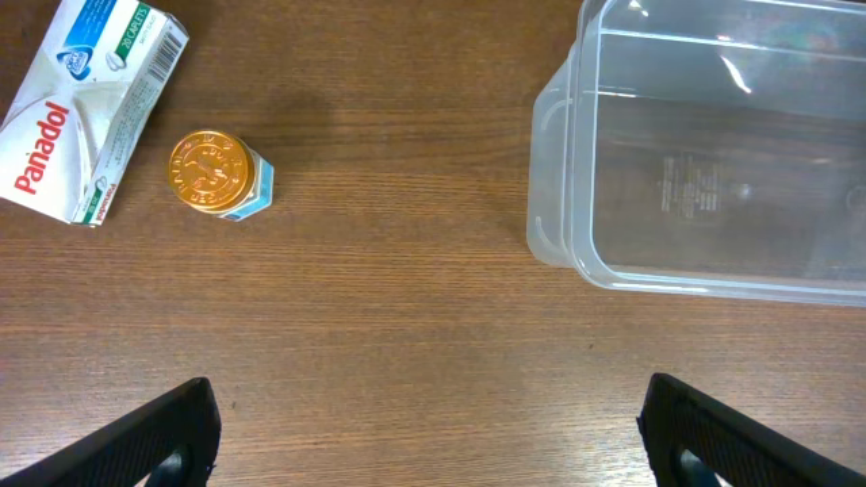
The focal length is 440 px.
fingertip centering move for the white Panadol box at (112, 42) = Left 7 in, up 3 in
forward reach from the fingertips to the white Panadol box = 7 in
